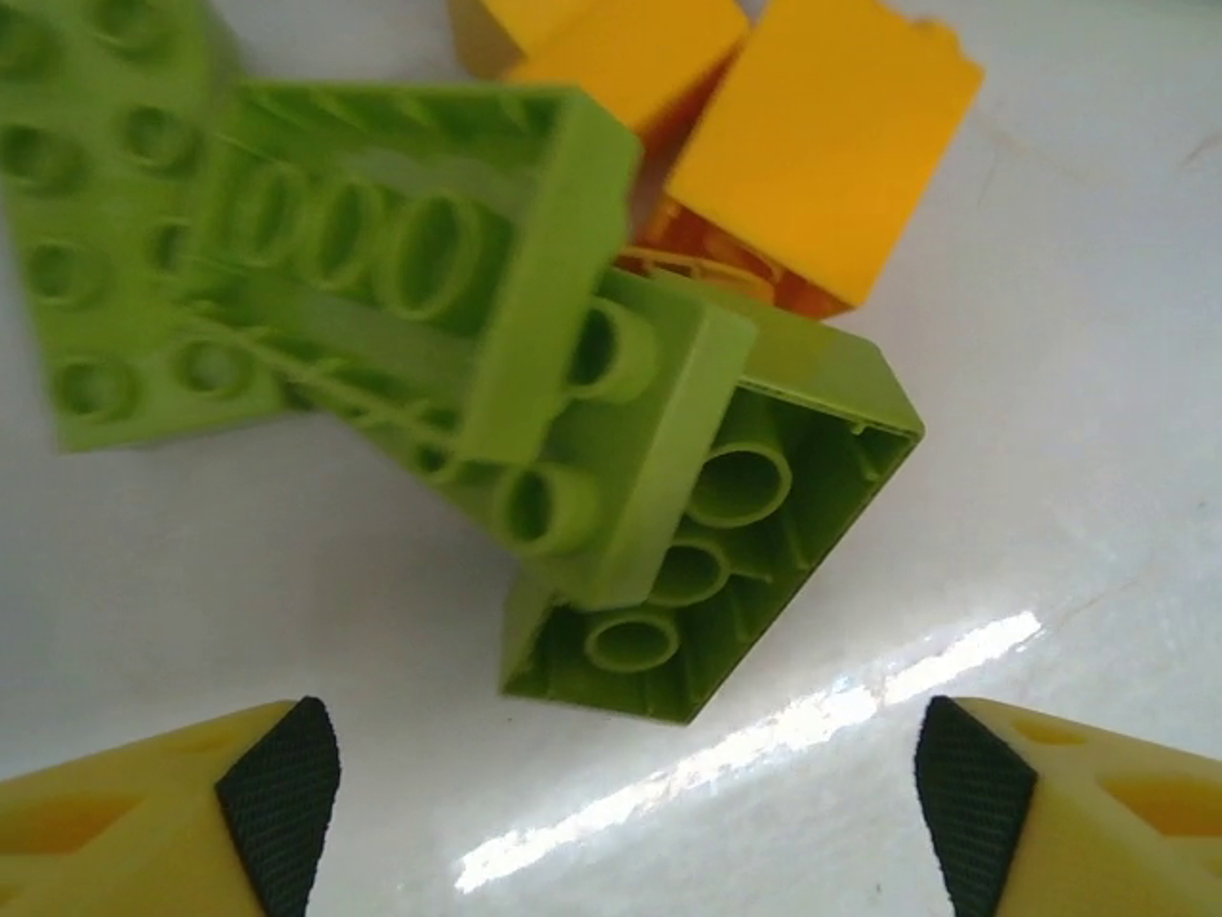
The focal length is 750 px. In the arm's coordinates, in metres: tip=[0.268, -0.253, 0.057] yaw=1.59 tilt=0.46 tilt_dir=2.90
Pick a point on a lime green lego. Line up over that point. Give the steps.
Lime green lego: pixel (799, 386)
Where the gripper would land: (607, 687)
Error right in the picture ≈ 0.017 m
Error up in the picture ≈ 0.042 m
Picture right, in the arm's axes = (cos(yaw), sin(yaw)) = (cos(1.59), sin(1.59)) = (-0.019, 1.000)
Picture up, in the arm's axes = (-sin(yaw), cos(yaw)) = (-1.000, -0.019)
Move = error right × picture right + error up × picture up = 0.017 × (-0.019, 1.000) + 0.042 × (-1.000, -0.019) = (-0.042, 0.016) m
New position = tip + move = (0.268, -0.253) + (-0.042, 0.016) = (0.226, -0.237) m
Length of the move = √((-0.042)² + 0.016²) = 0.045 m
Lined up to begin with (within 0.02 m)? 0.045 ≥ 0.02, so no
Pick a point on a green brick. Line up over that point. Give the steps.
Green brick: pixel (111, 85)
Where the gripper would land: (607, 687)
Error right in the picture ≈ -0.067 m
Error up in the picture ≈ 0.087 m
Picture right, in the arm's axes = (cos(yaw), sin(yaw)) = (cos(1.59), sin(1.59)) = (-0.019, 1.000)
Picture up, in the arm's axes = (-sin(yaw), cos(yaw)) = (-1.000, -0.019)
Move = error right × picture right + error up × picture up = -0.067 × (-0.019, 1.000) + 0.087 × (-1.000, -0.019) = (-0.086, -0.069) m
New position = tip + move = (0.268, -0.253) + (-0.086, -0.069) = (0.182, -0.322) m
Length of the move = √((-0.086)² + (-0.069)²) = 0.110 m
Lined up to begin with (within 0.02 m)? 0.110 ≥ 0.02, so no
